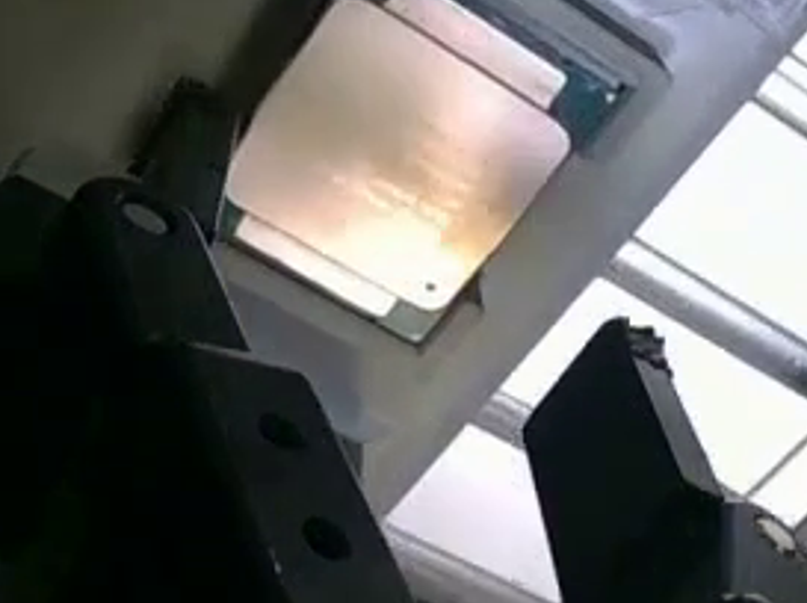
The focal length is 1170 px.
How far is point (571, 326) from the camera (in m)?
0.21
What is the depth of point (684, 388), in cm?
22.3
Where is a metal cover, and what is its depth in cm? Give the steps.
Location: (391, 155)
Endpoints: (278, 85), (503, 232)
Size in pixels = sqrt((503 - 278)^2 + (232 - 85)^2) = 269 px
True size ≈ 4.1 cm
Depth = focal length * true size / size in pixels = 1170 * 4.1 / 269 = 17.8 cm
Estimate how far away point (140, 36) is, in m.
0.18
